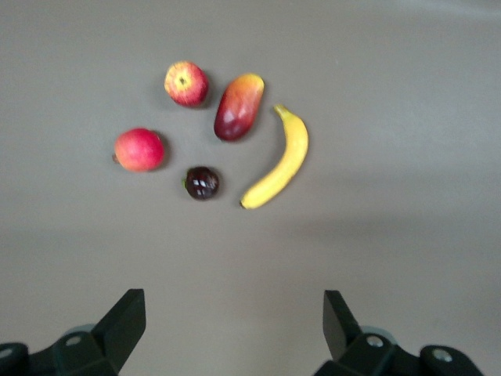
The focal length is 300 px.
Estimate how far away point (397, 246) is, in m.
0.57
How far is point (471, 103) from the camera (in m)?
0.53
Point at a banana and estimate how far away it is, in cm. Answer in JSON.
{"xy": [275, 180], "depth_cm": 52.3}
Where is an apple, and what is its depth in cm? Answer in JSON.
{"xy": [186, 82], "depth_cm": 48.3}
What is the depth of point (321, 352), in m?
0.60
